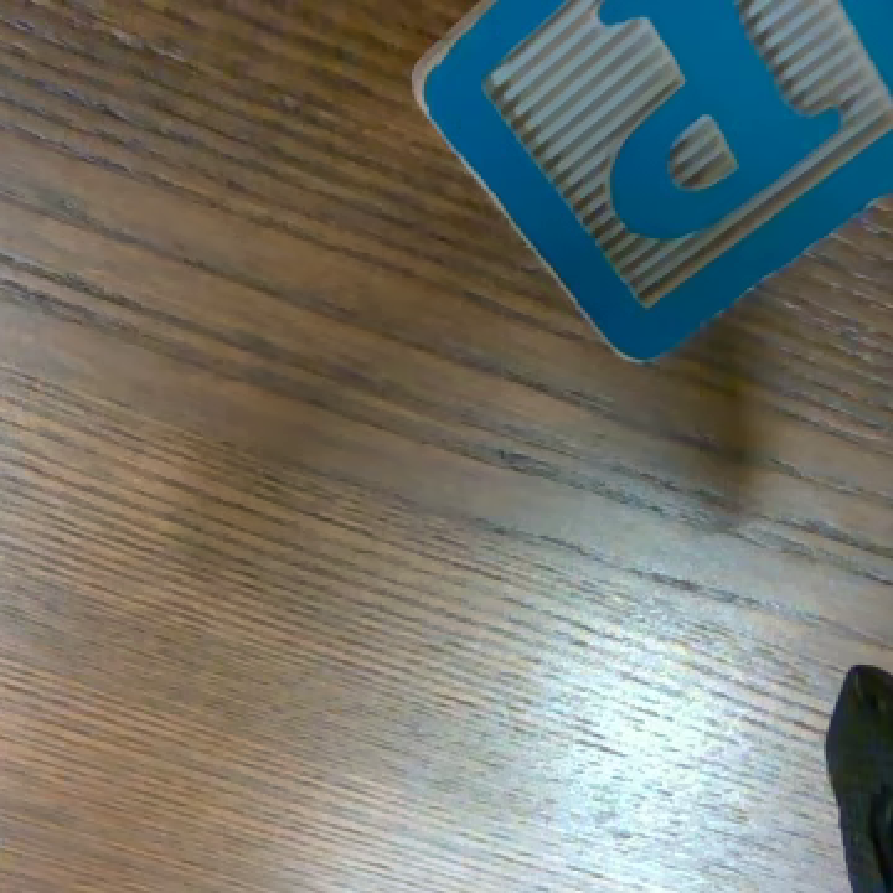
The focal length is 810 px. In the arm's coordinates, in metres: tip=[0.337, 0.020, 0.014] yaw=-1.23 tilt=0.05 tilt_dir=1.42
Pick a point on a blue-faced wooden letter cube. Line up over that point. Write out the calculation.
Blue-faced wooden letter cube: pixel (683, 132)
Where the gripper would land: (385, 611)
Error right in the image ~ 0.022 m
Error up in the image ~ 0.066 m
Image right, in the arm's axes = (cos(yaw), sin(yaw)) = (cos(-1.23), sin(-1.23)) = (0.334, -0.942)
Image up, in the arm's axes = (-sin(yaw), cos(yaw)) = (0.942, 0.334)
Move = error right * image right + error up * image up = 0.022 * (0.334, -0.942) + 0.066 * (0.942, 0.334) = (0.070, 0.001) m
Goal = tip + move = (0.337, 0.020) + (0.070, 0.001) = (0.407, 0.021) m
Distance to move = sqrt(0.070**2 + 0.001**2) = 0.070 m
Lined up before moving (within 0.02 m)? 0.070 >= 0.02, so no
